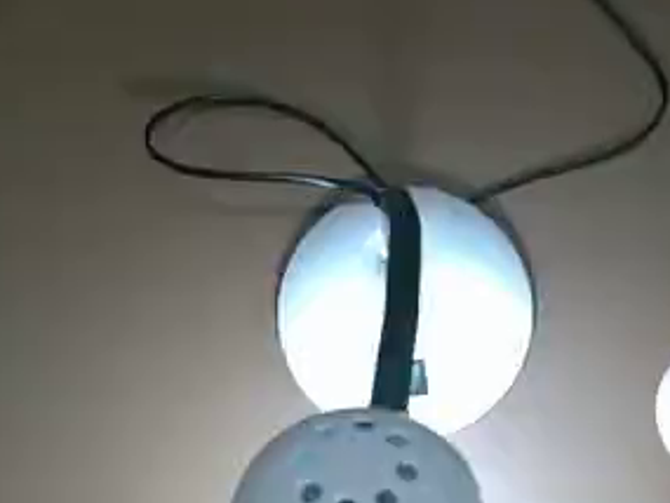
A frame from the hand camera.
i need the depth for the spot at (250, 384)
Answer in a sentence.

The depth is 50.3 centimeters.

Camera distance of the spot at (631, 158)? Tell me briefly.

50.9 centimeters, roughly.

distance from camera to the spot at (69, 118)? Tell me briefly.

Close to 54.5 centimeters.

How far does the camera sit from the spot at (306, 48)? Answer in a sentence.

It's about 54.0 centimeters away.

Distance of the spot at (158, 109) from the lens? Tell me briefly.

Roughly 54.1 centimeters from the viewpoint.

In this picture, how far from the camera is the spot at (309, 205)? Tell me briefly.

Close to 52.1 centimeters.

